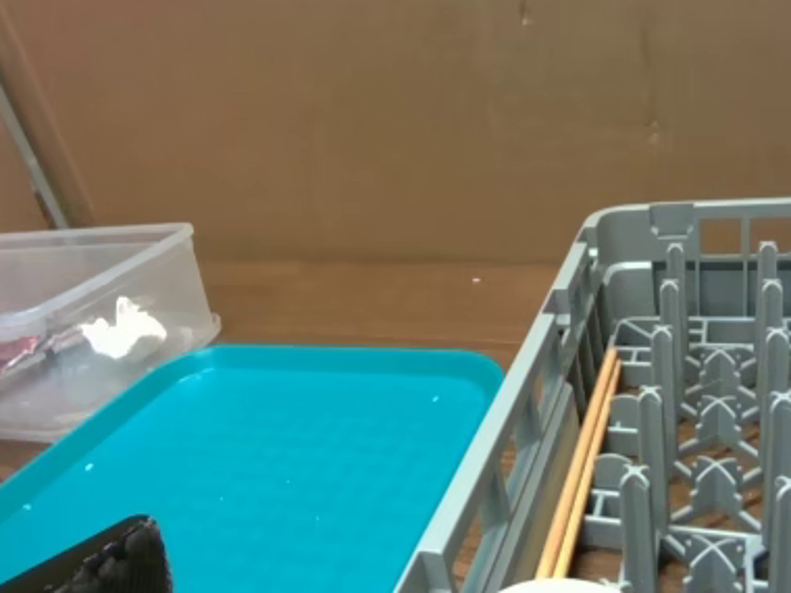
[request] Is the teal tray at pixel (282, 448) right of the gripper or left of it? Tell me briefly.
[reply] My answer: left.
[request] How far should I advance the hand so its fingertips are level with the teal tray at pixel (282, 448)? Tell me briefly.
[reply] Around 29.5 centimetres to go.
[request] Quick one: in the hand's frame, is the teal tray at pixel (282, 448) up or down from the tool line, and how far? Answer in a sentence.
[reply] Move 19.9 centimetres down.
